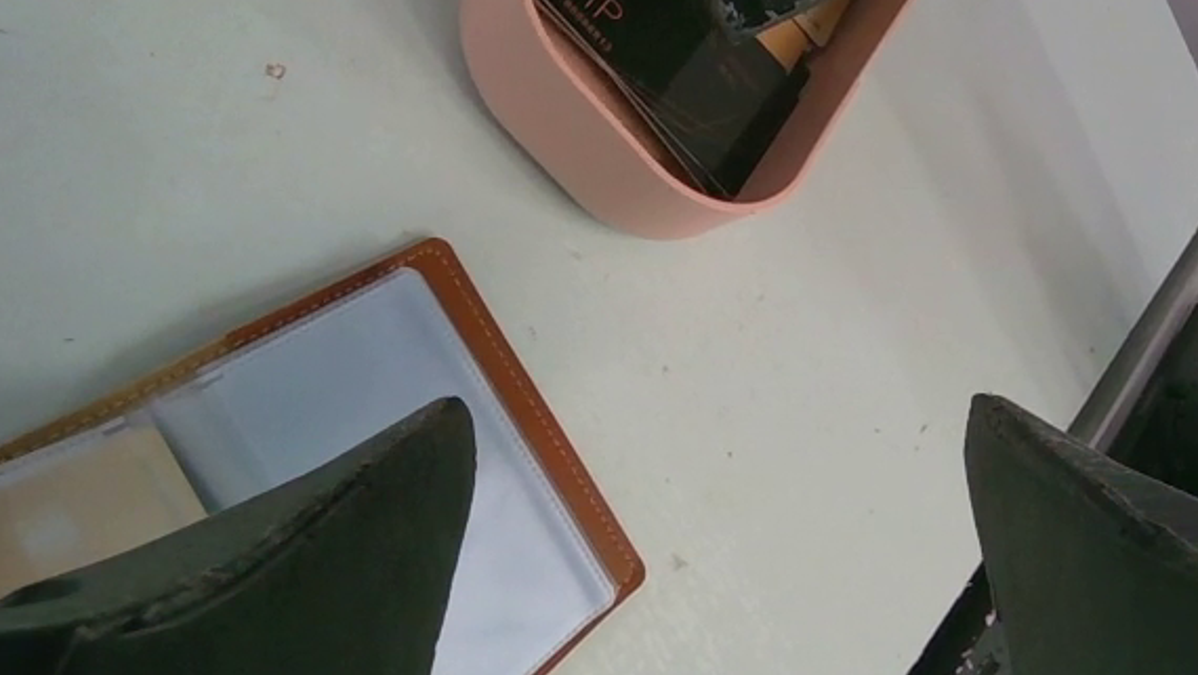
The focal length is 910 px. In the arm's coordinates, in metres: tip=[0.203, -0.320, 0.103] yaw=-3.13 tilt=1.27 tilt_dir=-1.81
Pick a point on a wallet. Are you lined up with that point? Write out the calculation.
Wallet: pixel (286, 394)
Going straight down, the gripper lands at: (496, 468)
Gap right in the picture: about -0.047 m
Gap up in the picture: about 0.012 m
Picture right, in the arm's axes = (cos(yaw), sin(yaw)) = (cos(-3.13), sin(-3.13)) = (-1.000, -0.012)
Picture up, in the arm's axes = (-sin(yaw), cos(yaw)) = (0.012, -1.000)
Move = gap right * picture right + gap up * picture up = -0.047 * (-1.000, -0.012) + 0.012 * (0.012, -1.000) = (0.047, -0.011) m
Target = tip + move = (0.203, -0.320) + (0.047, -0.011) = (0.250, -0.331) m
Distance to move = sqrt(0.047^2 + (-0.011)^2) = 0.048 m
Lined up (within 0.02 m)? 0.048 >= 0.02, so no
